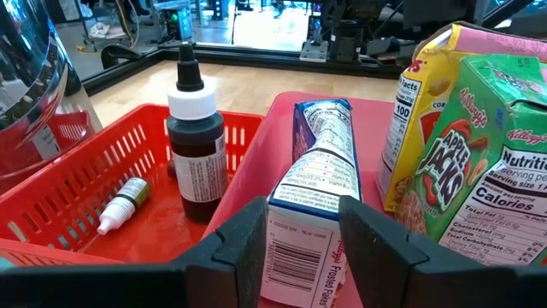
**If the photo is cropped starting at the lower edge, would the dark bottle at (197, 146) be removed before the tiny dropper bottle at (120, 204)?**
No.

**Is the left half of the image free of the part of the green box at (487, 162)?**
Yes.

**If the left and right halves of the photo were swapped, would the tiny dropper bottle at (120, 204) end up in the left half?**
No.

